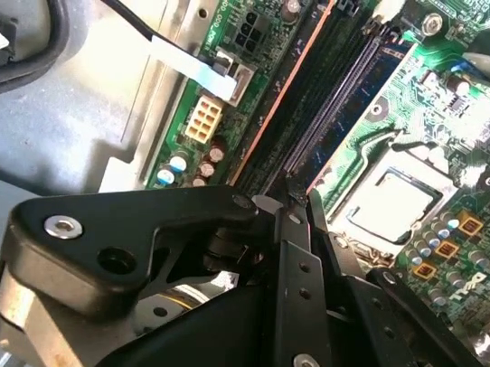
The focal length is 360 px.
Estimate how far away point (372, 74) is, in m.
0.15
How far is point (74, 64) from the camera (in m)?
0.17
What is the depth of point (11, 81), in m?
0.16
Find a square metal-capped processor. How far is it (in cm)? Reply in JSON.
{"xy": [402, 193], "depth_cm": 18.4}
